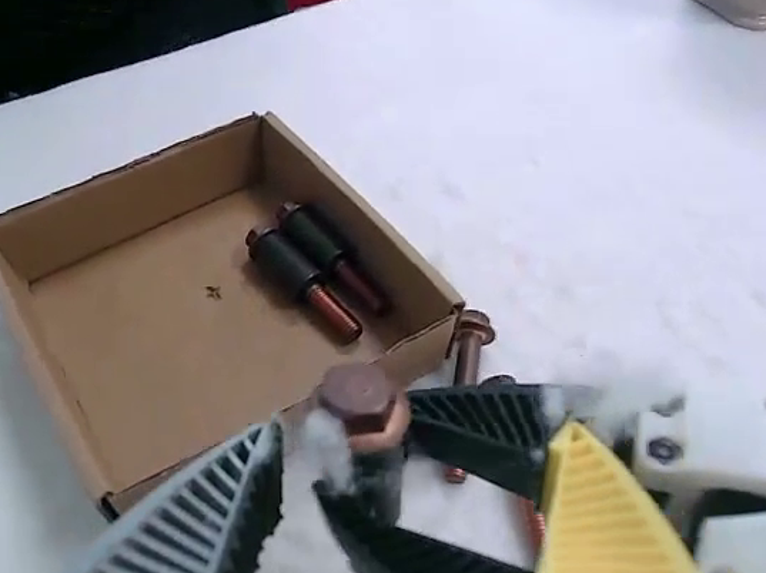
true width of the bolt at (270, 251):
0.7 in
the cardboard box at (160, 345) distance from lens:
11.5 in
